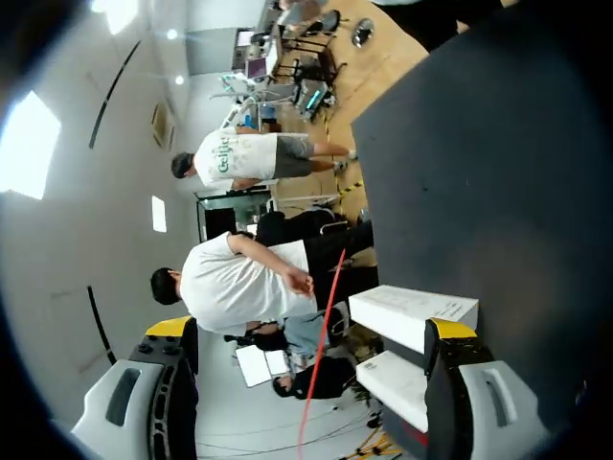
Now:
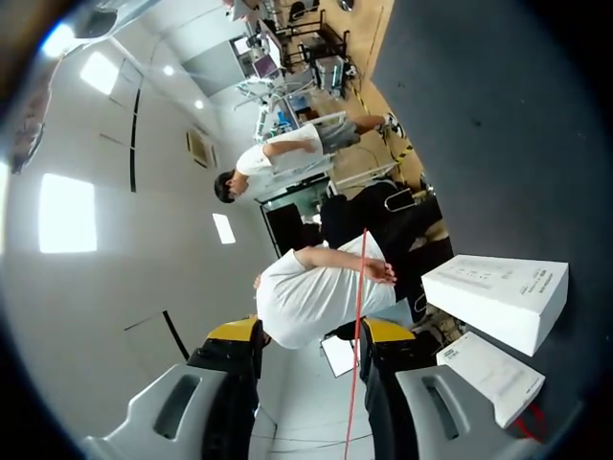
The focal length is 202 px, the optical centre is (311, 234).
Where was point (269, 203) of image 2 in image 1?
[206, 201]
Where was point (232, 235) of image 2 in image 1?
[164, 223]
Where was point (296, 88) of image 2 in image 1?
[273, 99]
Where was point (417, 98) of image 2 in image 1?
[384, 153]
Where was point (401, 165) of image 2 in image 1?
[344, 198]
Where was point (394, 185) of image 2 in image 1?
[332, 215]
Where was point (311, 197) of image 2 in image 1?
[248, 207]
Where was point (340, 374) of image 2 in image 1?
[254, 385]
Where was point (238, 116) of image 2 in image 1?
[208, 106]
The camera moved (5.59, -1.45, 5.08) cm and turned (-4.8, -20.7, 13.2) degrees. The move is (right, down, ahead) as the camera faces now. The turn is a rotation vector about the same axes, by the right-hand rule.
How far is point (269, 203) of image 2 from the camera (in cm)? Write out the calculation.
Match in image 1: (206, 201)
Lens distortion: too large to triangulate
Depth ≈ 574.0 cm
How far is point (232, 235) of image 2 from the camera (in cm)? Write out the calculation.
Match in image 1: (164, 223)
Lens distortion: too large to triangulate
Depth ≈ 376.7 cm
